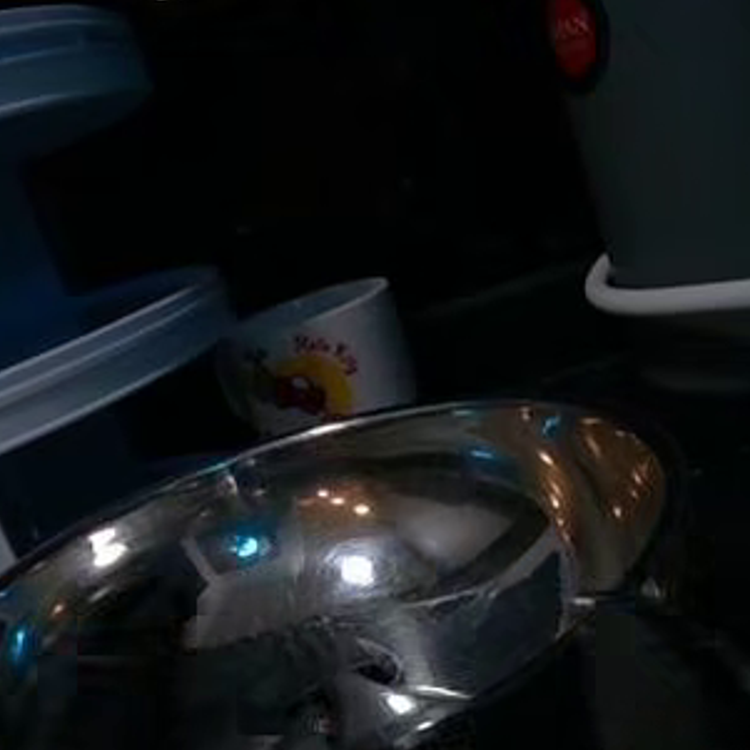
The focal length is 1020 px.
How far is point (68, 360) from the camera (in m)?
0.360
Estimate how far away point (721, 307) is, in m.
0.392
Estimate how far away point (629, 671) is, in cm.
9.4
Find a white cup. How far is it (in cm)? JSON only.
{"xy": [325, 357], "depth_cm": 47.0}
